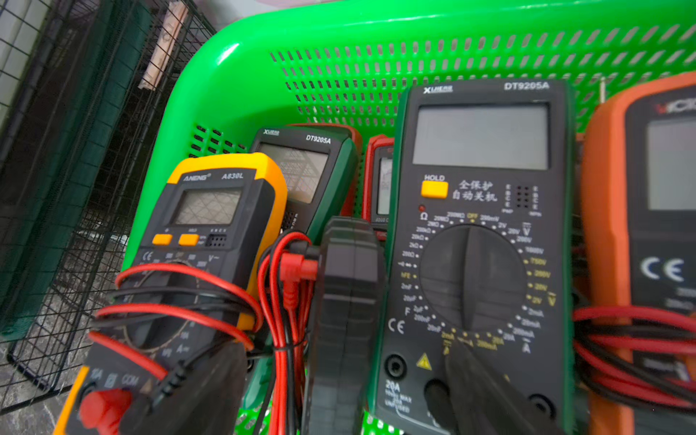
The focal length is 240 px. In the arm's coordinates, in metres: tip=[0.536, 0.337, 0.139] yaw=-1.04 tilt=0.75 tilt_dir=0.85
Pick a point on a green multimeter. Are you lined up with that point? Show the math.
Green multimeter: at (477, 225)
Where the gripper would land, going straight down: (347, 356)
Gap right in the picture ≈ 0.057 m
Gap up in the picture ≈ 0.051 m
Picture right, in the arm's axes = (cos(yaw), sin(yaw)) = (cos(-1.04), sin(-1.04)) = (0.506, -0.862)
Picture up, in the arm's axes = (-sin(yaw), cos(yaw)) = (0.862, 0.506)
Move = gap right × picture right + gap up × picture up = 0.057 × (0.506, -0.862) + 0.051 × (0.862, 0.506) = (0.073, -0.023) m
Target = tip + move = (0.536, 0.337) + (0.073, -0.023) = (0.609, 0.314) m
Length of the move = √(0.073² + (-0.023)²) = 0.077 m
Lined up (within 0.02 m)? 0.077 ≥ 0.02, so no
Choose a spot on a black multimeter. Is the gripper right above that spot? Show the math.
Black multimeter: at (347, 294)
Where the gripper would land, going straight down: (347, 356)
Gap right in the picture ≈ 0.003 m
Gap up in the picture ≈ 0.023 m
Picture right, in the arm's axes = (cos(yaw), sin(yaw)) = (cos(-1.04), sin(-1.04)) = (0.506, -0.862)
Picture up, in the arm's axes = (-sin(yaw), cos(yaw)) = (0.862, 0.506)
Move = gap right × picture right + gap up × picture up = 0.003 × (0.506, -0.862) + 0.023 × (0.862, 0.506) = (0.021, 0.009) m
Target = tip + move = (0.536, 0.337) + (0.021, 0.009) = (0.557, 0.346) m
Length of the move = √(0.021² + 0.009²) = 0.023 m
Lined up (within 0.02 m)? 0.023 ≥ 0.02, so no
